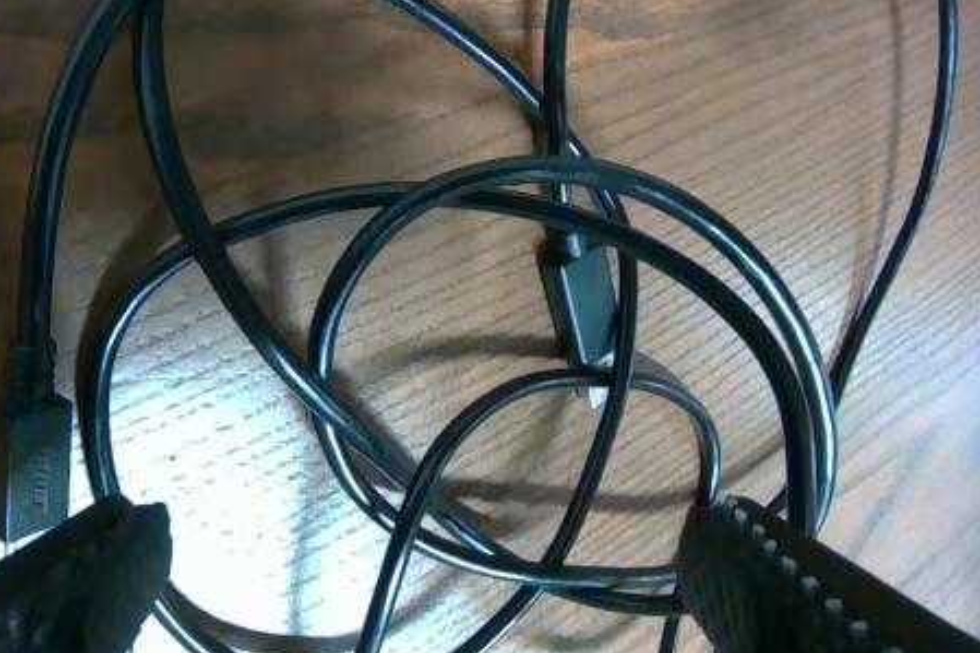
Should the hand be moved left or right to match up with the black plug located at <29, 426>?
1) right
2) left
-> 2) left
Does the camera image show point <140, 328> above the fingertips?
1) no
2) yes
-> 2) yes
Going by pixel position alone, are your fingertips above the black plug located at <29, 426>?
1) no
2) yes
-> 1) no
